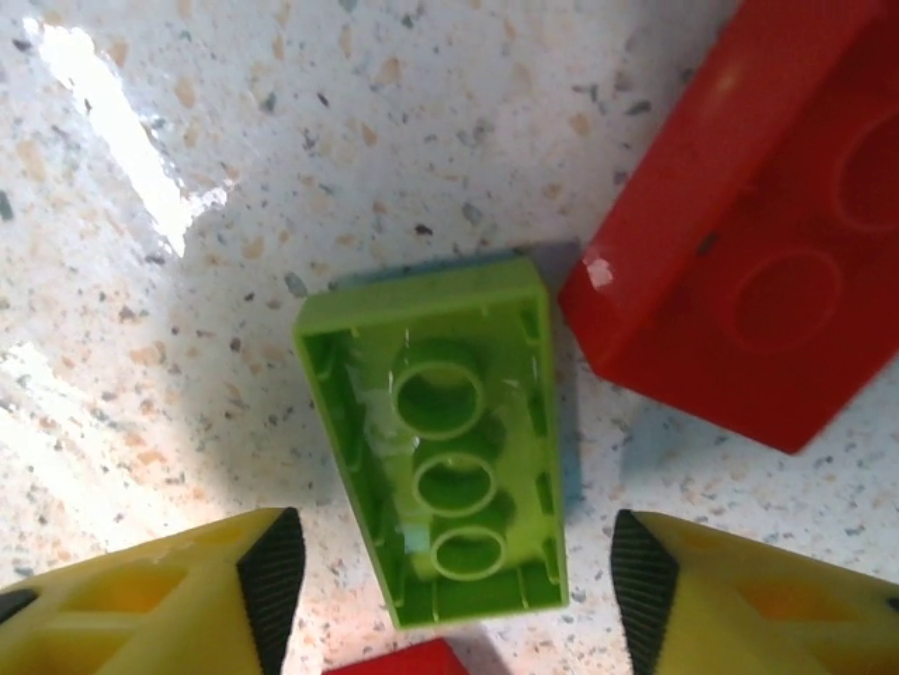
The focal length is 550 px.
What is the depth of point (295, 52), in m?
0.064
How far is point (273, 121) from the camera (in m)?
0.067
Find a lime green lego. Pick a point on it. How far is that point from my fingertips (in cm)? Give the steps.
Where the fingertips would meet: pixel (456, 537), depth: about 9.3 cm
Lime green lego: pixel (429, 366), depth: about 7.3 cm
Ahead = object depth - fingertip depth = 7.3 - 9.3 = -2.0 cm
Right of the fingertips: about -0.4 cm
Down from the fingertips: about -3.0 cm
Total distance = sqrt(ahead^2 + right^2 + down^2) = sqrt((-2.0)^2 + (-0.4)^2 + (-3.0)^2) = 3.6 cm
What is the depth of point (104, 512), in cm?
9.8
